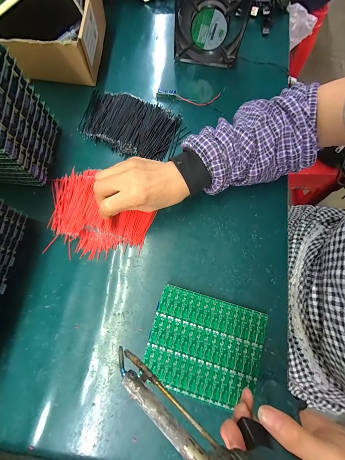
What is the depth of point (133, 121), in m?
0.356
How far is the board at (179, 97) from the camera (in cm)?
38.8
